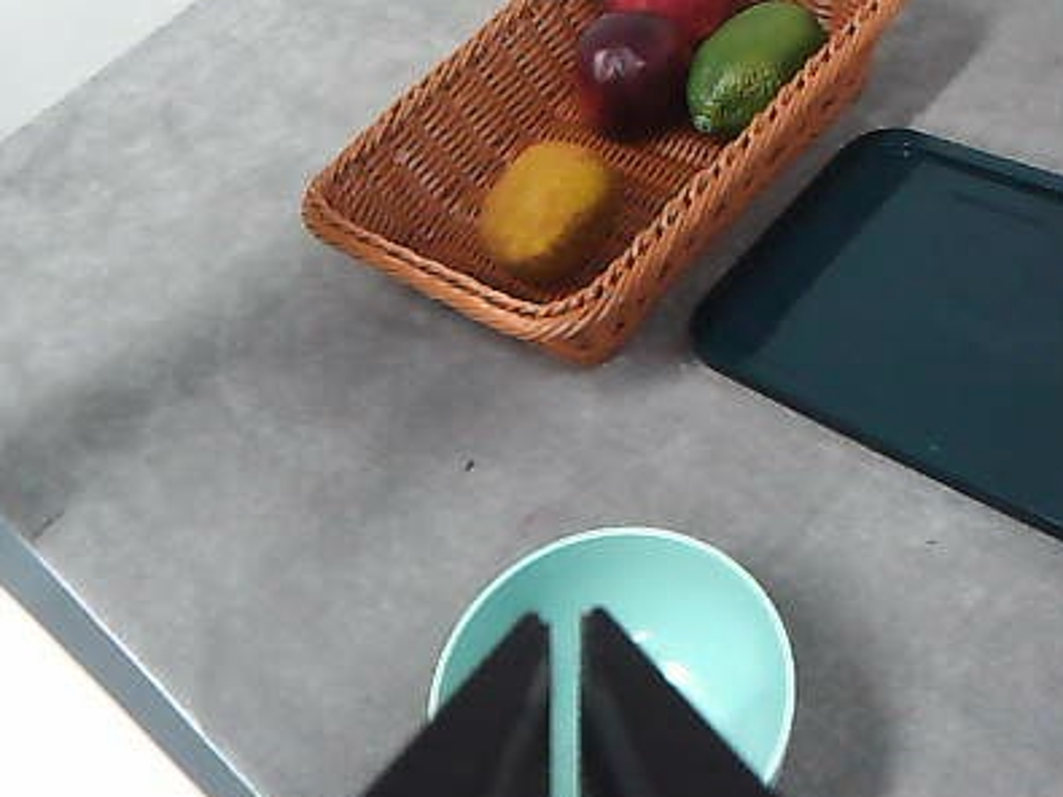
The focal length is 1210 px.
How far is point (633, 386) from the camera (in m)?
0.537
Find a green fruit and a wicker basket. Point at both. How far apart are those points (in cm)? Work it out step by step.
Green fruit: at (762, 47), depth ≈ 56.9 cm
Wicker basket: at (396, 200), depth ≈ 61.8 cm
Difference in the image plane ≈ 19.0 cm
Depth difference = 61.8 - 56.9 = 4.9 cm
Straight-line distance = √(difference in the image plane² + depth difference²) = √(19.0² + 4.9²) = 19.6 cm
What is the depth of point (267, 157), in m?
0.725
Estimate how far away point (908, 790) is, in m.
0.397
